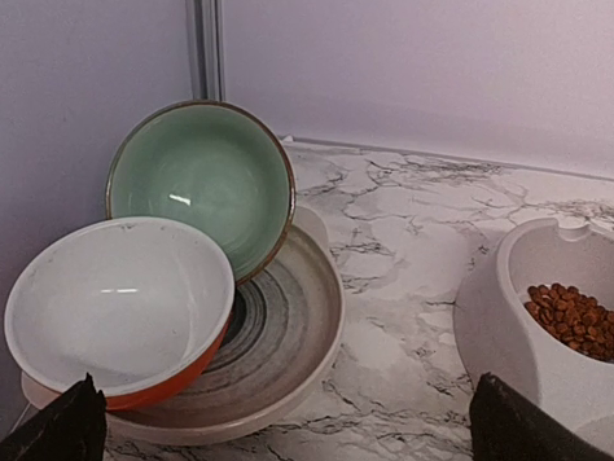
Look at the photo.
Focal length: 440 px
How far from the tips of my gripper is the green bowl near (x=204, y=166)?

21.1 centimeters.

